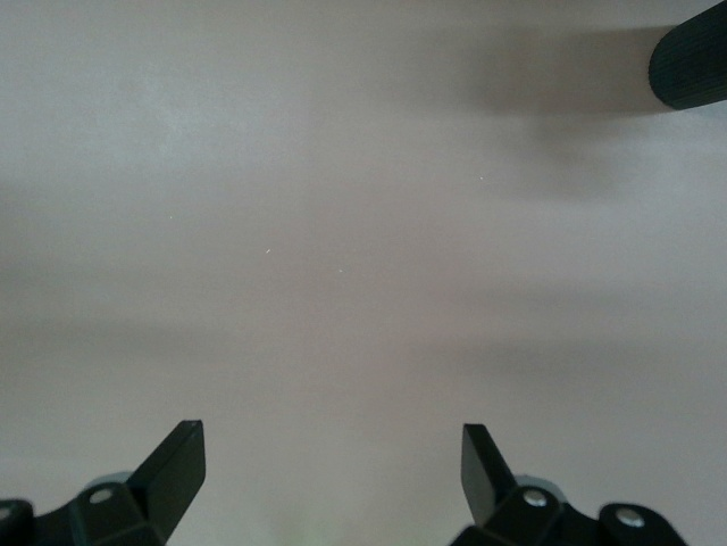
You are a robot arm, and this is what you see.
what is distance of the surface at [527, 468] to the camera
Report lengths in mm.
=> About 624 millimetres.
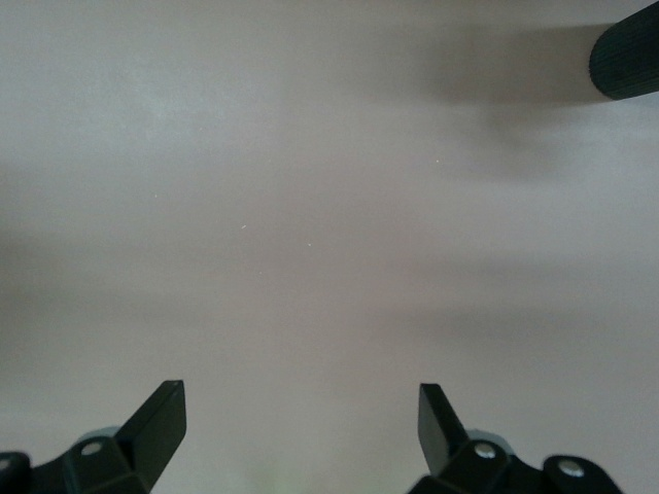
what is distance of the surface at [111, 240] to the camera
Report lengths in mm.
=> About 573 millimetres.
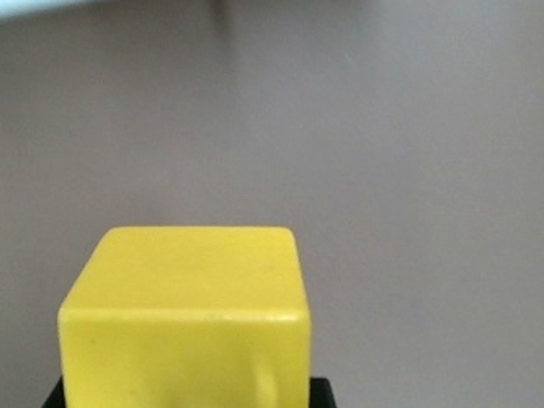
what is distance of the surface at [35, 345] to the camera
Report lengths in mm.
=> About 394 millimetres.
